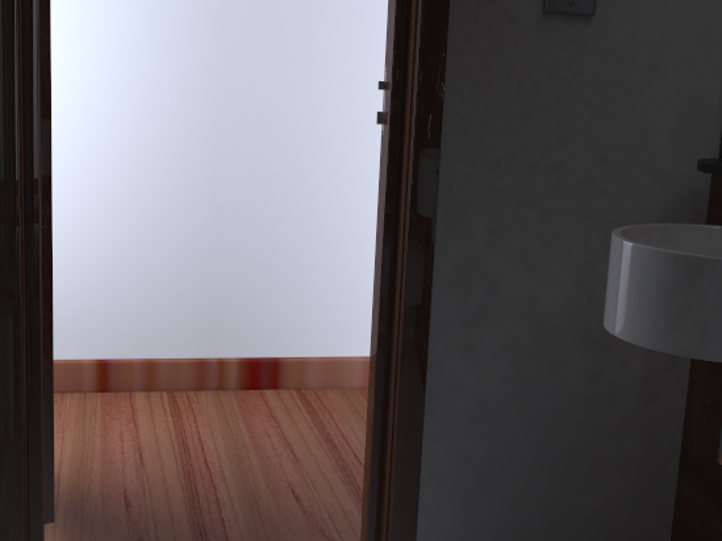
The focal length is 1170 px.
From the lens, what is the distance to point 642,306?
1911 mm

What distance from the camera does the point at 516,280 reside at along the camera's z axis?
7.98ft

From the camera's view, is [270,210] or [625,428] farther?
[270,210]

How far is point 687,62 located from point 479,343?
0.73 metres

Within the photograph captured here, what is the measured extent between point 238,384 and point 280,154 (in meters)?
0.79

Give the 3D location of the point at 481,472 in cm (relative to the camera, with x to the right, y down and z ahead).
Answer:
(26, 44, 250)

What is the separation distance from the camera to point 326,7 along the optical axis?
12.5ft

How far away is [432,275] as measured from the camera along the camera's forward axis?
7.84 ft

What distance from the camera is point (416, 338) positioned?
2.41m

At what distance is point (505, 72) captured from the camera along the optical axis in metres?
2.34

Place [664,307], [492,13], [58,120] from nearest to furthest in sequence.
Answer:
[664,307]
[492,13]
[58,120]

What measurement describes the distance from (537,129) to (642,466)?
802 millimetres

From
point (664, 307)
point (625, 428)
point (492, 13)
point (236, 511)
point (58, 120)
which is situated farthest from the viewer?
point (58, 120)

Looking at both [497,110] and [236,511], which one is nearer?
[497,110]

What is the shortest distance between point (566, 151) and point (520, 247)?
0.22 m

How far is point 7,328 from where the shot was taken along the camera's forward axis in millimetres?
2226

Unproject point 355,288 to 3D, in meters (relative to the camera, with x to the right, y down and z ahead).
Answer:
(-0.02, 0.06, 4.02)

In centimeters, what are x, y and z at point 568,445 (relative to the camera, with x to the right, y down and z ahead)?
(46, 38, 253)

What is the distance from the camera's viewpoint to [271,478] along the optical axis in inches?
125

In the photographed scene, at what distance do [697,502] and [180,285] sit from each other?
196 cm

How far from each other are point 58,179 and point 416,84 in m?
1.79

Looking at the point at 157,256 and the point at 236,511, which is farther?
the point at 157,256

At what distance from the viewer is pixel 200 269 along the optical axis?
3.89 metres
